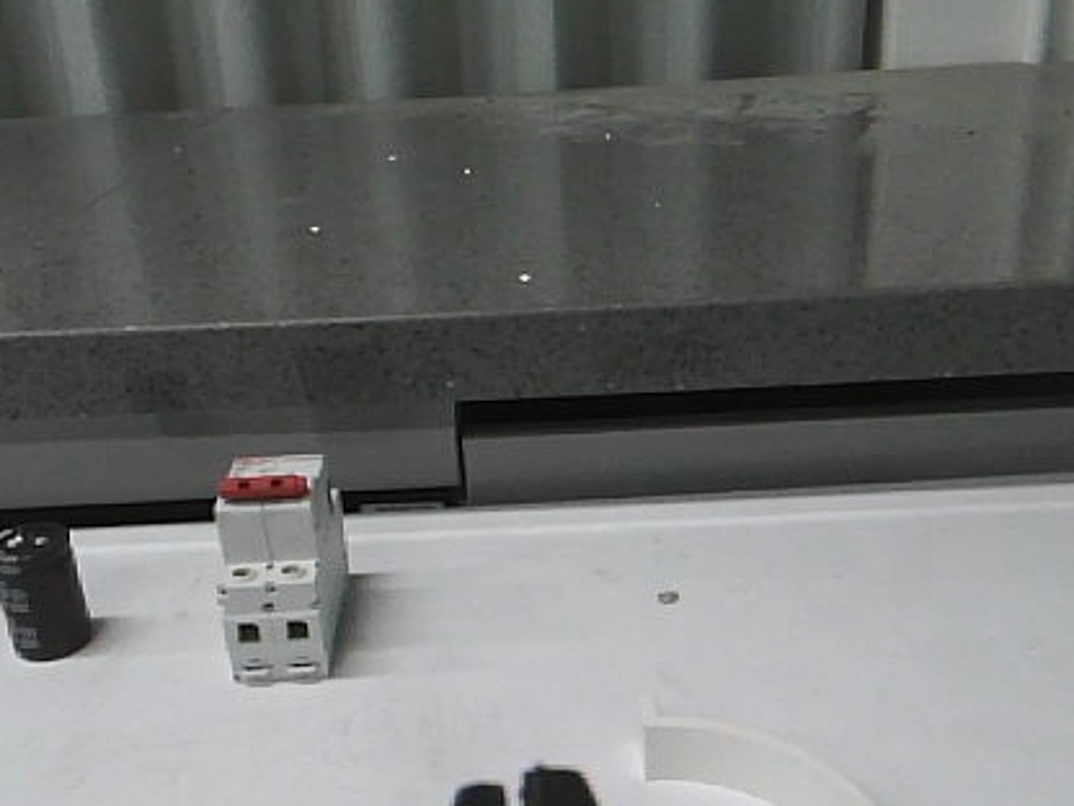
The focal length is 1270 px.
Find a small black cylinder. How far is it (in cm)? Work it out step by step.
Location: (34, 569)
Opposite edges: (23, 524), (56, 657)
Size in the image = sqrt((56 - 23)**2 + (657 - 524)**2) = 137 px
Physical size ~ 5.3 cm
Distance from the camera = focal length * physical size / size in the image = 1270 * 5.3 / 137 = 49.1 cm
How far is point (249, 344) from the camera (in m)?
0.534
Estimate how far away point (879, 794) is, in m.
0.398
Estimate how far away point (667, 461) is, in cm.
58.3
